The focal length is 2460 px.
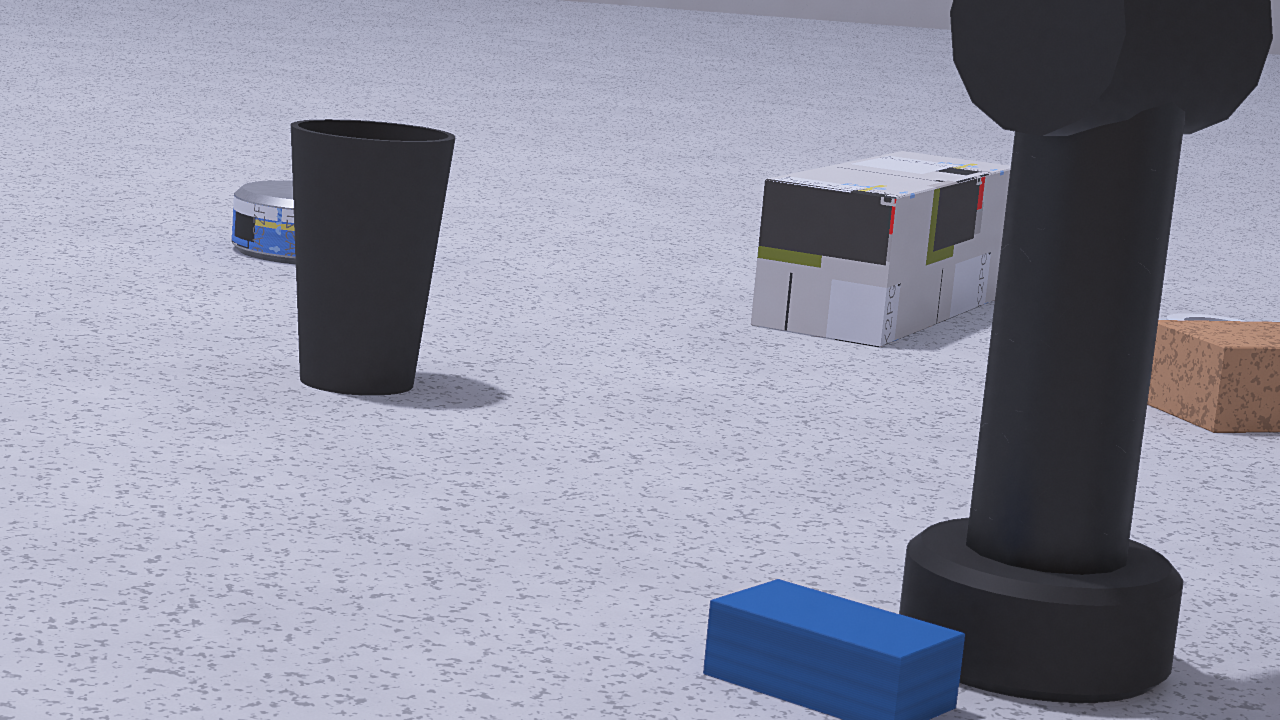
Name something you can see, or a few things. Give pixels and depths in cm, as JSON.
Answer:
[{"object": "cup", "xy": [365, 248], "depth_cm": 101.2}]

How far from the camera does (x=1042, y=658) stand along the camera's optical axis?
711mm

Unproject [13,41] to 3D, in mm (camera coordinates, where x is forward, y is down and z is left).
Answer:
(2435, -315, 620)

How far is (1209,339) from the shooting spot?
111.3cm

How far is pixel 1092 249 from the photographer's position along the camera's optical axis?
2.313 ft

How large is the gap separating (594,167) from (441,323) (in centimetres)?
67.0

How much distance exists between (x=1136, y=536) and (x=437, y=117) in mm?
1267

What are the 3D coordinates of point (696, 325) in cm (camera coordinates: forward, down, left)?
(125.5, -1.8, -2.9)

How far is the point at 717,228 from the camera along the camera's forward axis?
62.96 inches

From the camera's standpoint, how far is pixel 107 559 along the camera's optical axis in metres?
0.77

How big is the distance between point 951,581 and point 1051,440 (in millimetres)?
51

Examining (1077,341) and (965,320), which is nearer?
(1077,341)

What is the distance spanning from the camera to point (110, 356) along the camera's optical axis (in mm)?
1062

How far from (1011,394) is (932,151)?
1478 mm

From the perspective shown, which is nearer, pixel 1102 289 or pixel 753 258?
pixel 1102 289

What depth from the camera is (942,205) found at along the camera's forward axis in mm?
1293

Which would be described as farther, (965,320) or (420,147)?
(965,320)

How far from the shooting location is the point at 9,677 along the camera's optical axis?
661mm
